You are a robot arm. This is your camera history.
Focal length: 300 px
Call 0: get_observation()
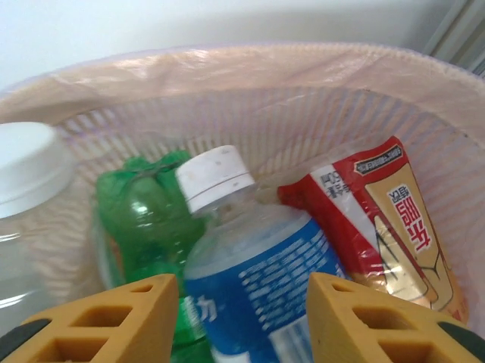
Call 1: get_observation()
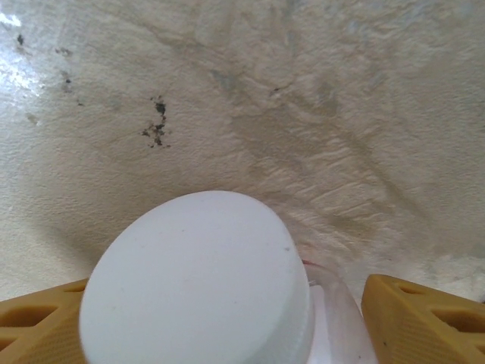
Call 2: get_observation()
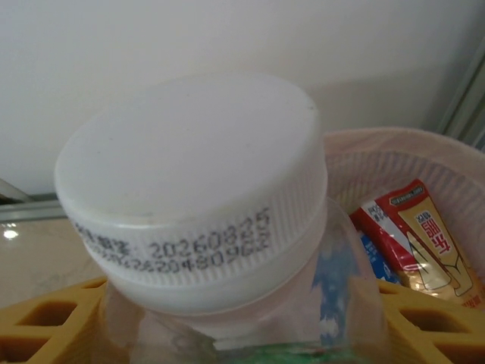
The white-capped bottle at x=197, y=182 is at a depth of 2 in.
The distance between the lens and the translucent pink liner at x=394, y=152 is 8 in.
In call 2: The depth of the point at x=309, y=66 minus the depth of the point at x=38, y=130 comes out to -6 in.
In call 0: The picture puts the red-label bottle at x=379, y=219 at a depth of 5 in.
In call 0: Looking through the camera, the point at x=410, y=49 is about 15 in away.
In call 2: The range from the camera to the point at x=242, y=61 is 16 in.
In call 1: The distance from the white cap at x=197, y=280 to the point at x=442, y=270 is 3 in.
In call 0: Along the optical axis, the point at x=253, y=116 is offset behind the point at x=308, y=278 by 3 in.
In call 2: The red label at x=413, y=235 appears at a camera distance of 8 in.
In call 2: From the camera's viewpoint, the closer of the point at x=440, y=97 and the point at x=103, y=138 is the point at x=103, y=138.
